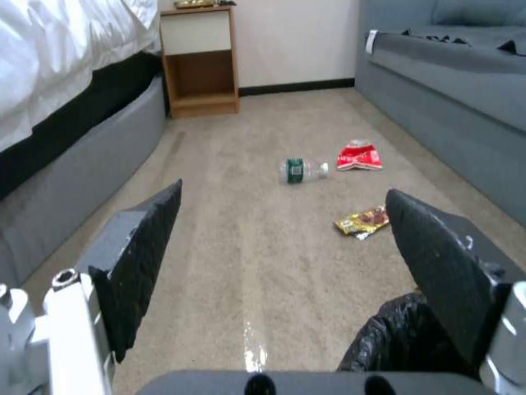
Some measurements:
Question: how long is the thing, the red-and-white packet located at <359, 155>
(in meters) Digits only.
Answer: 0.156

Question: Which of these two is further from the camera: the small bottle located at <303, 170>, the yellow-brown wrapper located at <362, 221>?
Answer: small bottle

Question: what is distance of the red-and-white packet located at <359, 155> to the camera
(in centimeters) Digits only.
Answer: 103.3

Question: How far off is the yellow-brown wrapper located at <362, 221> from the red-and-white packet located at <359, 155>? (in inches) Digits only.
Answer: 13.0

